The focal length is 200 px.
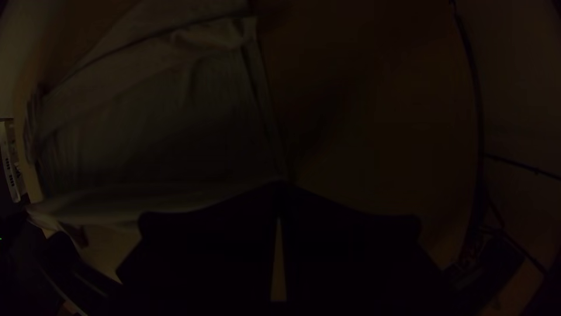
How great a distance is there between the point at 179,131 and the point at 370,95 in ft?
0.662

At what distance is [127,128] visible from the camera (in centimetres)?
18.6

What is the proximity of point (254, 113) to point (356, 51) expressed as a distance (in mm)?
123

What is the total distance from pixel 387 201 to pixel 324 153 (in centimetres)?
10.6

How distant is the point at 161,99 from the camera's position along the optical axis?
18.3cm

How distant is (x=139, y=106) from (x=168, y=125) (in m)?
0.044

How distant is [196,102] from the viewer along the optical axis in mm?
186

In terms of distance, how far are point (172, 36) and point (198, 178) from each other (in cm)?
15.2

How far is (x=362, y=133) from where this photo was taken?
0.197m

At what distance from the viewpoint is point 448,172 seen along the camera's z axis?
0.206 m

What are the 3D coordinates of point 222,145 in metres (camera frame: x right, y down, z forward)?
(-0.057, 0.012, 0.195)

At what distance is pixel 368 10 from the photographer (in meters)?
0.179

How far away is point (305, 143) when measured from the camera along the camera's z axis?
0.647 ft

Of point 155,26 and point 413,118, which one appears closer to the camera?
point 155,26

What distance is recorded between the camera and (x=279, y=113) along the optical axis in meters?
0.192

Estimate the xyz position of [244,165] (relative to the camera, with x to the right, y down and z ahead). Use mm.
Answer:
(-35, 32, 198)

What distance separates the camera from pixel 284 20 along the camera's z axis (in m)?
0.180

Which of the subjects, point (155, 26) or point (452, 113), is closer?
point (155, 26)

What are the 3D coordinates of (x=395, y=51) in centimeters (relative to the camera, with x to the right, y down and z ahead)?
(13.0, -9.2, 18.6)

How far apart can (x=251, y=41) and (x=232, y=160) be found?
118mm
